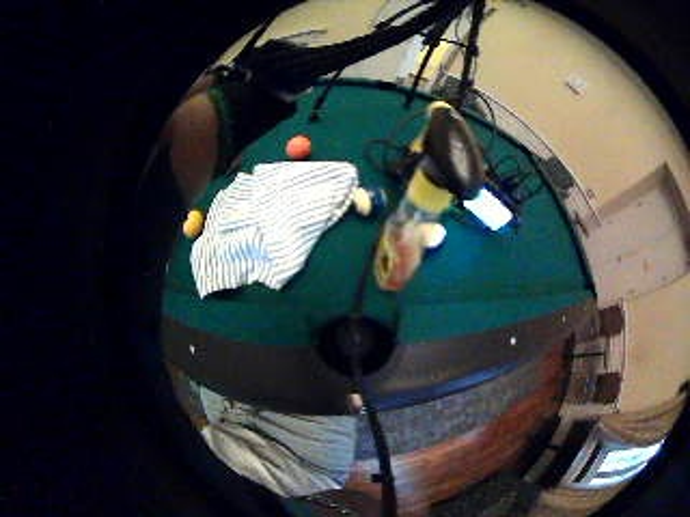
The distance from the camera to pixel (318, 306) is 0.237m.
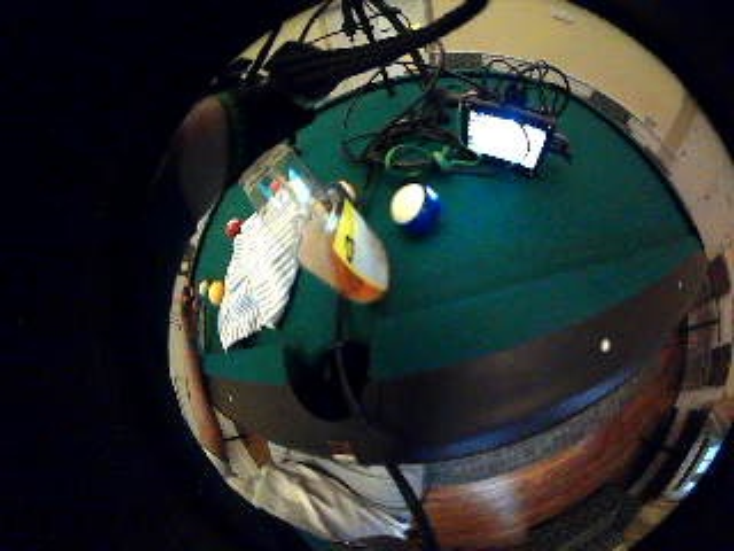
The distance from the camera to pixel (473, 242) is 0.208m.
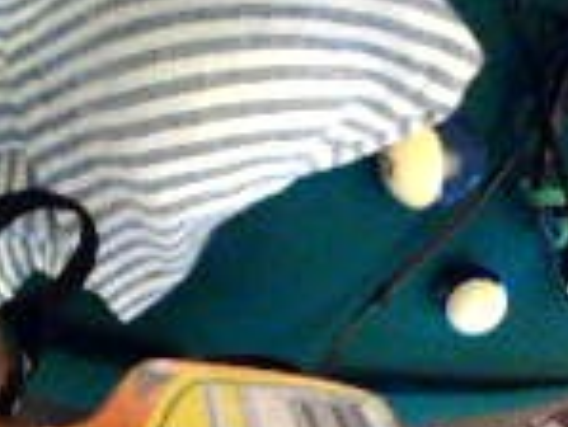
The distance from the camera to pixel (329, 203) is 0.181m.
